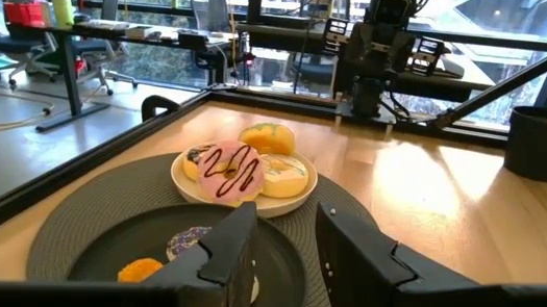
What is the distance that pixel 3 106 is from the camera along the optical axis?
8.423 ft

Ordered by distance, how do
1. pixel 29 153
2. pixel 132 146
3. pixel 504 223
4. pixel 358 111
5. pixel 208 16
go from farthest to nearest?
pixel 208 16 → pixel 29 153 → pixel 358 111 → pixel 132 146 → pixel 504 223

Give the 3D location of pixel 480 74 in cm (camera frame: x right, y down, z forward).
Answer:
(59.9, -22.9, 100.4)

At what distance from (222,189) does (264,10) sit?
2.874 feet

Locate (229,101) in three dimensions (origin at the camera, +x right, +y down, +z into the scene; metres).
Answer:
(-0.103, -0.121, 0.784)

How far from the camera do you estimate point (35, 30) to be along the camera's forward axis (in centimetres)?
196.8

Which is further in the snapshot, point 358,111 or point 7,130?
point 7,130

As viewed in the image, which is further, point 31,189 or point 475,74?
point 475,74

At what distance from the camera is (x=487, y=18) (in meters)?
2.98

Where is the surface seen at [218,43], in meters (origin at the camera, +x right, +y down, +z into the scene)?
(-0.320, -0.634, 1.936)

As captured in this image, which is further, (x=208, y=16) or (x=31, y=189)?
(x=208, y=16)

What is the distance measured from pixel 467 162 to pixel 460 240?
25.7 centimetres

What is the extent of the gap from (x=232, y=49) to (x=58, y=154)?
125.4 centimetres

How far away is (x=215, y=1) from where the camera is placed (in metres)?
2.90

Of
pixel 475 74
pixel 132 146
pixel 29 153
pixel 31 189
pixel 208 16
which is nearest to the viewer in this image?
pixel 31 189

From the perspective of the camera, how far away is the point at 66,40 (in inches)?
91.63

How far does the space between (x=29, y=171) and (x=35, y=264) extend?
6.226 ft

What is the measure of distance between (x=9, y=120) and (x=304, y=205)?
2769 mm

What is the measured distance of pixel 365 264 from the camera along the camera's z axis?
7.0cm

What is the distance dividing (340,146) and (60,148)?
207.4 cm

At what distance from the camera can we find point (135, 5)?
10.459 ft

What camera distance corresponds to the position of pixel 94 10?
3.18 m

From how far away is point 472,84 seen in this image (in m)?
0.91
